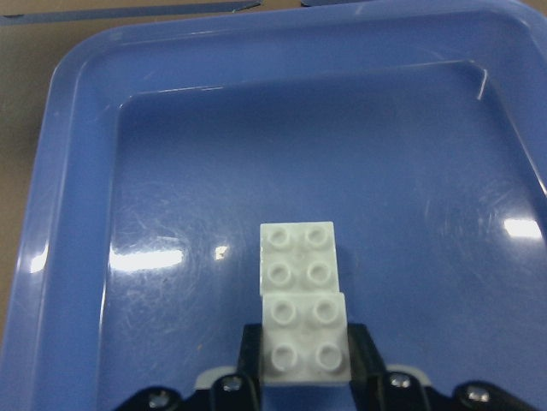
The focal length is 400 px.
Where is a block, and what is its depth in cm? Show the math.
Position in the image: (297, 250)
Opposite edges: (261, 259), (335, 256)
Size in pixels = √((335 − 261)² + (259 − 256)²) = 74 px
Real size ≈ 3.1 cm
Distance = focal length × real size / size in pixels = 400 × 3.1 / 74 = 16.8 cm
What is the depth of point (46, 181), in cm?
18.1
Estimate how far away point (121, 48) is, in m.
0.22
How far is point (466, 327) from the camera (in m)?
0.17
